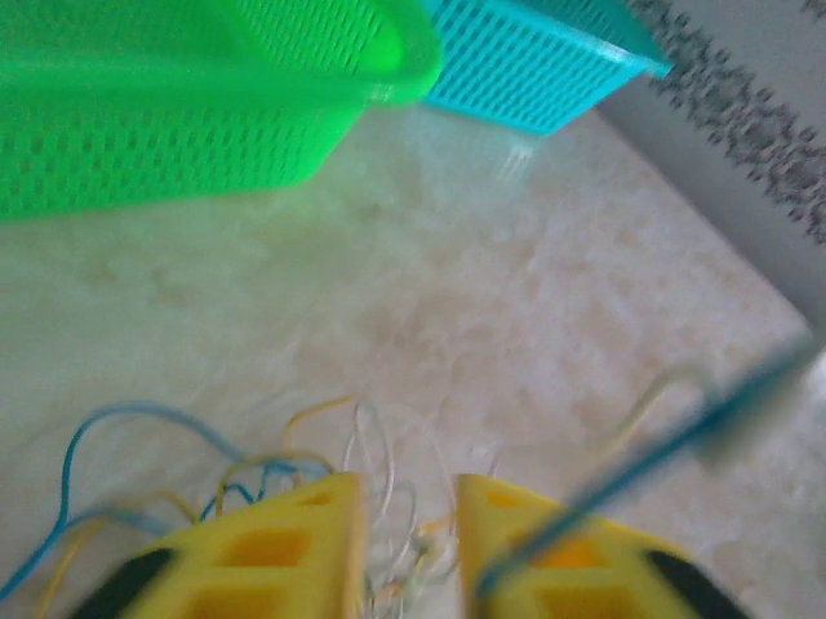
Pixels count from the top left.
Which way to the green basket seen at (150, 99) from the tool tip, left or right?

Left

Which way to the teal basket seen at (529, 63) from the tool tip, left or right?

Right

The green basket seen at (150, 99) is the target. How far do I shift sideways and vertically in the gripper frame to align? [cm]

7.7 cm to the left, 6.4 cm up

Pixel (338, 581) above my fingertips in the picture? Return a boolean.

False

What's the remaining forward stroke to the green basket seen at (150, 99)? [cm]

9.2 cm

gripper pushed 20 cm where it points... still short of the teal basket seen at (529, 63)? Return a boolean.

True

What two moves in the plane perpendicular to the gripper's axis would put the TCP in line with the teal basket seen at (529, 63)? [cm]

8.6 cm to the right, 7.4 cm up

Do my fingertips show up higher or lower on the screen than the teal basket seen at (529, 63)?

Lower

